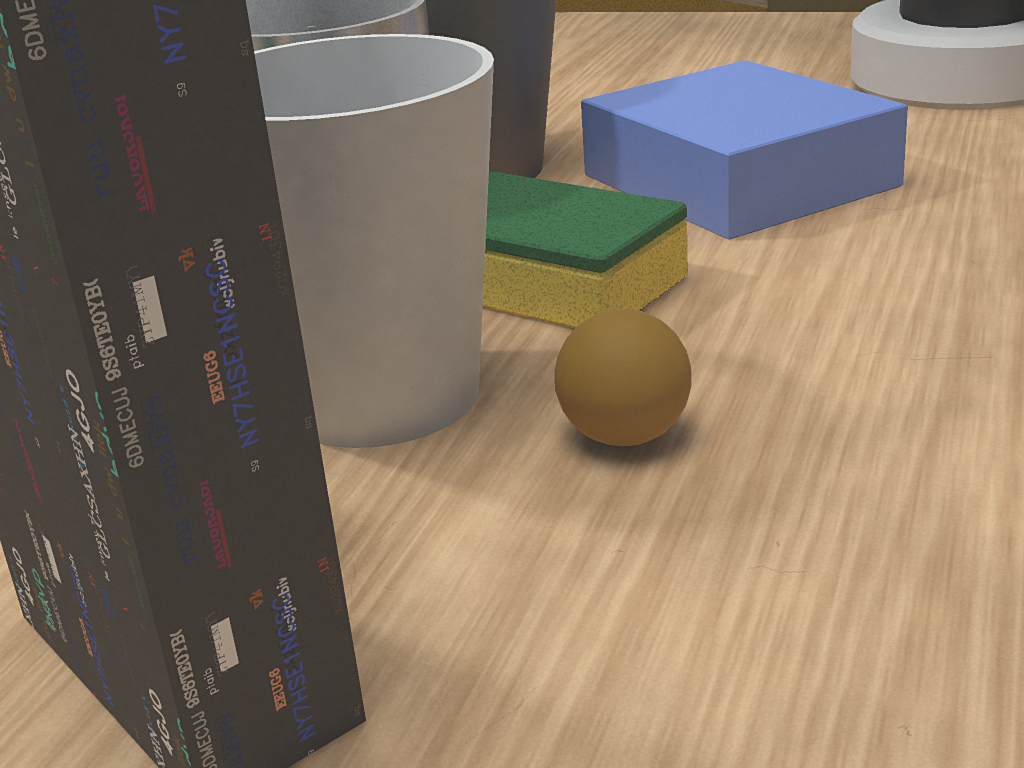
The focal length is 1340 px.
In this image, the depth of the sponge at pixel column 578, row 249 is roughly 45 cm.
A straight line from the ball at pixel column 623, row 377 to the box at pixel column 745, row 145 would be 18 cm long.
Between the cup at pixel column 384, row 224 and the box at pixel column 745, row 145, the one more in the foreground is the cup.
